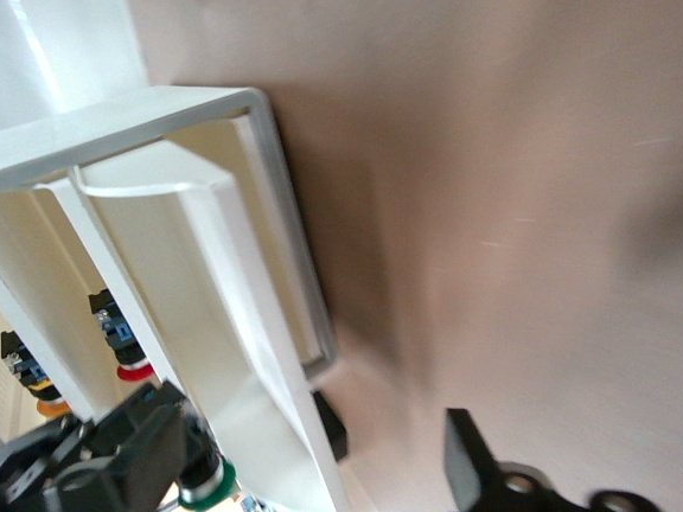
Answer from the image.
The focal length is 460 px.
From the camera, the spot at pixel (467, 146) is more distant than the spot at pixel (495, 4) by 3.8 centimeters.
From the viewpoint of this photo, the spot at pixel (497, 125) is 17.9 centimeters away.
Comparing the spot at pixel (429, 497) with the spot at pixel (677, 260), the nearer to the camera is the spot at pixel (677, 260).
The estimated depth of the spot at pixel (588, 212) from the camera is 16.0 centimeters.
